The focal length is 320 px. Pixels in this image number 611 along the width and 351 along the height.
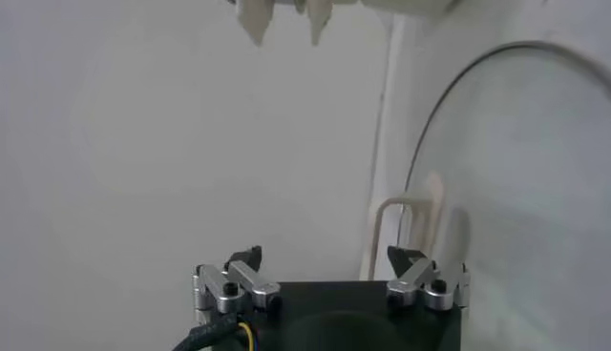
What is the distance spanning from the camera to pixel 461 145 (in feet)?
0.830

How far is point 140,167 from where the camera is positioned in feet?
1.988

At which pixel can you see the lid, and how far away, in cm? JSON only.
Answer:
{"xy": [516, 162], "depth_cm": 18.5}

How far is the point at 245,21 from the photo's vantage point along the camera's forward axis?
0.864 feet

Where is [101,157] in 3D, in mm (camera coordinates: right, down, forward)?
(-393, -44, 602)

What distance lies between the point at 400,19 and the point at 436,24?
0.200 m

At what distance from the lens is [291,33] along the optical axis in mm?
583

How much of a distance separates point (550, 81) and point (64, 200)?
0.753 meters

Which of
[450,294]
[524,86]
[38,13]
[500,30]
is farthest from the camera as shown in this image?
[38,13]

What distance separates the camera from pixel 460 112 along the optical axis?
26.2 cm

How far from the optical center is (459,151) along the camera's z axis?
10.07 inches

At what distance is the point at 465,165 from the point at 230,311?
7.94 inches

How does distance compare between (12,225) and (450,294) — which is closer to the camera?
(450,294)

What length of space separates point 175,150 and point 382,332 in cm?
56.9

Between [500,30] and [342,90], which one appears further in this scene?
[342,90]

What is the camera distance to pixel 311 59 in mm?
588

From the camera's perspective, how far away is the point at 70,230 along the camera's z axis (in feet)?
2.019

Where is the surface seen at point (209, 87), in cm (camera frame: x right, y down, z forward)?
(-18.1, -17.6, 59.3)
